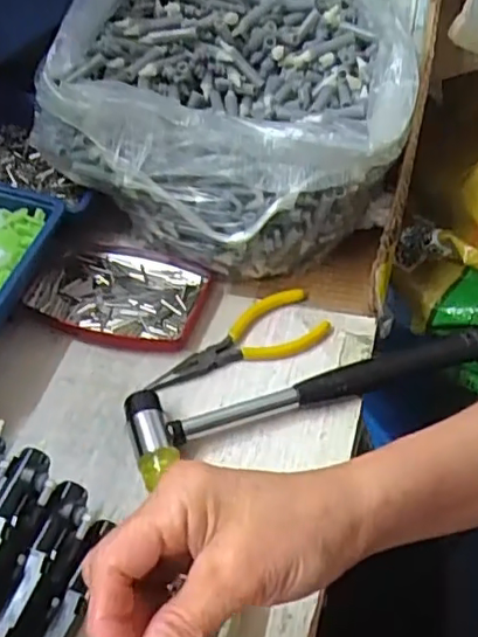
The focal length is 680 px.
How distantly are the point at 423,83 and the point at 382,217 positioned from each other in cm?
9.8

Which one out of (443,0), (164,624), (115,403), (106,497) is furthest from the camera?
(443,0)

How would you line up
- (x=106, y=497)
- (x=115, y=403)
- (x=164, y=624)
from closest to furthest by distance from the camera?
(x=164, y=624) → (x=106, y=497) → (x=115, y=403)

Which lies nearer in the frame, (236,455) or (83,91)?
(236,455)

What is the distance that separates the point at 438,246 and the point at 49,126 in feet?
1.00

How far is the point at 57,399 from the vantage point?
0.44 m

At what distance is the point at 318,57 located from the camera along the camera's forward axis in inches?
20.73

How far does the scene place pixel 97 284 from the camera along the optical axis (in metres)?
0.50

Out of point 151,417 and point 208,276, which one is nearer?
point 151,417

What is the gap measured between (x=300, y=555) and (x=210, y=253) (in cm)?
27.3

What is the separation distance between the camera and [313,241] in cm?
47.9

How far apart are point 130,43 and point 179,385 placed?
29.4cm

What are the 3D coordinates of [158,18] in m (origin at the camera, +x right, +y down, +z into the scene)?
(-0.066, -0.248, 0.562)

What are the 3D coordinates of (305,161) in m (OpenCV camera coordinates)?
(0.042, -0.100, 0.432)

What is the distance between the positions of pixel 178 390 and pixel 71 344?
0.272 ft

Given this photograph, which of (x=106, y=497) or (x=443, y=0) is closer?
(x=106, y=497)

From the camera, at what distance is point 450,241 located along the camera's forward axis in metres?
0.51

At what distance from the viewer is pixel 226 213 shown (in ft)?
1.51

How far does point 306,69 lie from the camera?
528 mm

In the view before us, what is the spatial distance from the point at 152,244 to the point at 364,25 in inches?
9.18

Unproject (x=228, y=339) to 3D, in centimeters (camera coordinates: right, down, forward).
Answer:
(-0.7, 1.4, 45.9)

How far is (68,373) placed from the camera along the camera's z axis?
0.45 m

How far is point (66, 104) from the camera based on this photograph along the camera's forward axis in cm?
45.9
